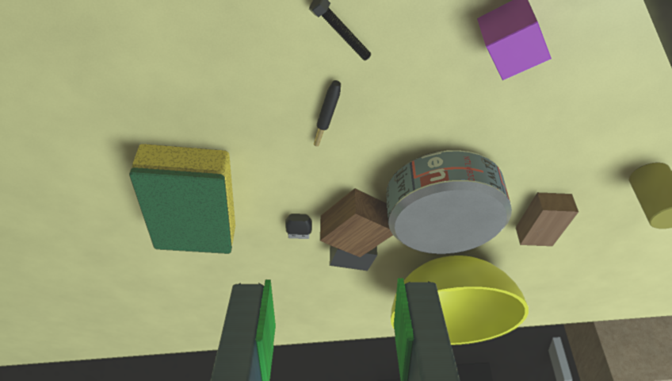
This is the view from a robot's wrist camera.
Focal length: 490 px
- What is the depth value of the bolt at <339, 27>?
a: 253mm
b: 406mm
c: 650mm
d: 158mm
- a: 253mm
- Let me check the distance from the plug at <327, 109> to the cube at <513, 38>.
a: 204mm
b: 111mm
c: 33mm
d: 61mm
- b: 111mm
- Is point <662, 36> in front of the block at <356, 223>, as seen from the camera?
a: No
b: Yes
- b: Yes
